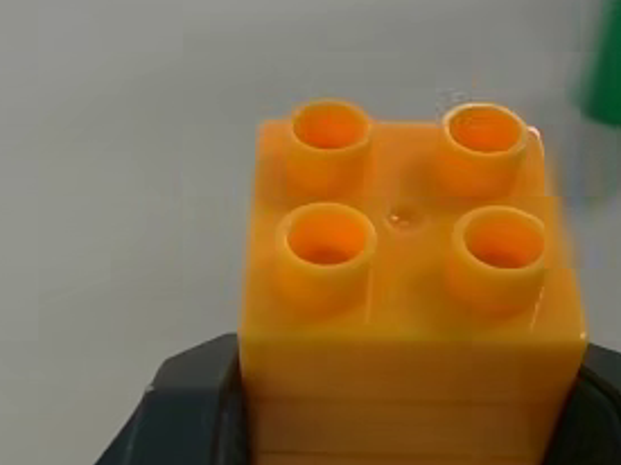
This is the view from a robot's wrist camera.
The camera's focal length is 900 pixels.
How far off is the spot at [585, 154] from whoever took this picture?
227 millimetres
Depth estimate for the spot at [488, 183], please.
93 millimetres
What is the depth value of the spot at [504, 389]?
84 millimetres
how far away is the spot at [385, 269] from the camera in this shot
87 millimetres
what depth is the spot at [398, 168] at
98 millimetres
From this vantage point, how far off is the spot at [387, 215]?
93 millimetres
